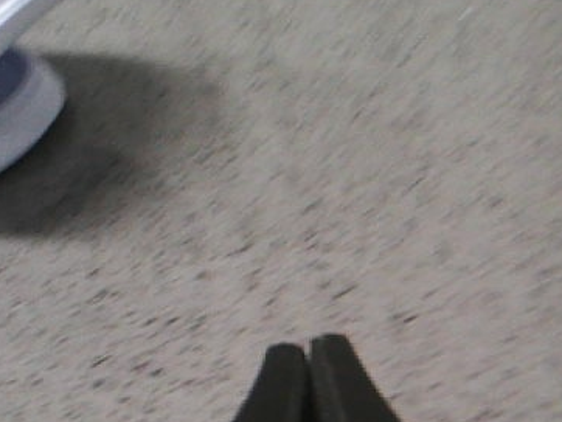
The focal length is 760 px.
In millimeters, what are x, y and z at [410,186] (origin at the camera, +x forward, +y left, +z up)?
(244, -42, 8)

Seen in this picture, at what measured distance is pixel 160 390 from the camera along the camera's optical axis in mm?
213

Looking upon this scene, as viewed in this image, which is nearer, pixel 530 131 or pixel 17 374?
pixel 17 374

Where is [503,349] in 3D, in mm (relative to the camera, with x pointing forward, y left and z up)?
(197, -58, -36)

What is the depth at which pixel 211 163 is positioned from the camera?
0.899 ft

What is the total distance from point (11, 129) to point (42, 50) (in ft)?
0.295

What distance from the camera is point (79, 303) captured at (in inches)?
9.51

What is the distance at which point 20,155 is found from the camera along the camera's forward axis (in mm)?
287

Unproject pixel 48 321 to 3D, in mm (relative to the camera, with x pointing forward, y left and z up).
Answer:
(239, 71, -34)

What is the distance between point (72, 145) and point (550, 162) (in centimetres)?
17.8

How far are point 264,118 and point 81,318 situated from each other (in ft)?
0.326

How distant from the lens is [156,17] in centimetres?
35.2

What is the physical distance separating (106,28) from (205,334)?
189mm

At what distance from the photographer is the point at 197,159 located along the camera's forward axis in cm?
27.7

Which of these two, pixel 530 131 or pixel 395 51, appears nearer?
pixel 530 131

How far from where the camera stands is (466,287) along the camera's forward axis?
0.699 ft

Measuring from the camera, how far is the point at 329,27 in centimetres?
31.7

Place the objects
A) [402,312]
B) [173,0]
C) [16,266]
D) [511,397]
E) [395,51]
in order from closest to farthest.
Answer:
1. [511,397]
2. [402,312]
3. [16,266]
4. [395,51]
5. [173,0]

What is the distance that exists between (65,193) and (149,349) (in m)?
0.084

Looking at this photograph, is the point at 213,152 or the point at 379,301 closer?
the point at 379,301

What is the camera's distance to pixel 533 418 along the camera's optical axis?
0.602ft

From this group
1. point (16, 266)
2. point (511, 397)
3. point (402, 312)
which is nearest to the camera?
point (511, 397)

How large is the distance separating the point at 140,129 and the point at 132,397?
11.9 centimetres
